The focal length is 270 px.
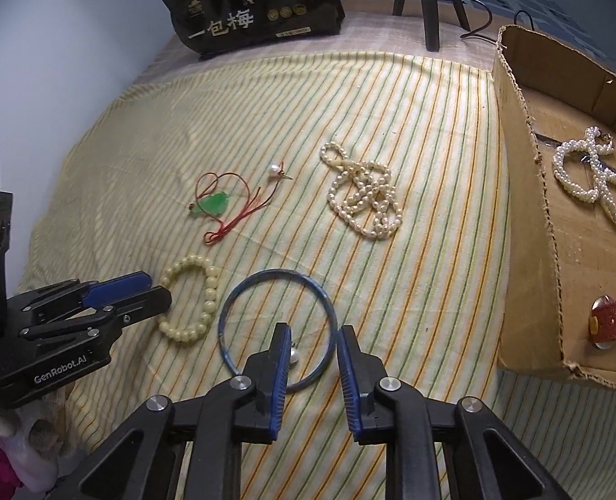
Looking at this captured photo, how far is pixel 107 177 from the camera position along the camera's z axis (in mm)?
266

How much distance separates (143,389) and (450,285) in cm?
21.3

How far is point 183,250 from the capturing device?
18.7cm

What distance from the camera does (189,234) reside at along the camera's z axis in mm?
191

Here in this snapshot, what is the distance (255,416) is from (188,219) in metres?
0.168

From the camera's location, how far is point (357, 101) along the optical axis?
19.9cm

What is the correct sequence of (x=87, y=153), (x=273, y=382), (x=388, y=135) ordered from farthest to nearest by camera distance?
(x=87, y=153), (x=388, y=135), (x=273, y=382)

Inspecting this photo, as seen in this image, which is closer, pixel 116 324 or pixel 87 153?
pixel 116 324

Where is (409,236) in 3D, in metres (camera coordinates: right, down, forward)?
(0.056, -0.008, 0.146)

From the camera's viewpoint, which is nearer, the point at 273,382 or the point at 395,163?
the point at 273,382

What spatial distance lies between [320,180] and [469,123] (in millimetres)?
124

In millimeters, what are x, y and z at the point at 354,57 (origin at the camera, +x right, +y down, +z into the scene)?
(46, -193, 223)

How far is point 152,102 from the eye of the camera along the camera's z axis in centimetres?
30.7

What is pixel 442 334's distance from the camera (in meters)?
0.123

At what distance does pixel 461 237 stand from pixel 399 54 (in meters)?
0.195

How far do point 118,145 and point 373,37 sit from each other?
0.354 m

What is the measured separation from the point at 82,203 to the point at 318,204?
0.322 meters

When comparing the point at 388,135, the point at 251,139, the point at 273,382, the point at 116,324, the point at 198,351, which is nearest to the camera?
the point at 273,382

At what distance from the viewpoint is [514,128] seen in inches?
4.41

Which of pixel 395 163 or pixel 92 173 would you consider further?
pixel 92 173

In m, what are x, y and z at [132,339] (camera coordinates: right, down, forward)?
(-0.136, 0.068, 0.173)

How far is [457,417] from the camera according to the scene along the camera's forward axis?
0.199 feet

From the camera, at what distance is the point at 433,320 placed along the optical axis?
0.127 metres
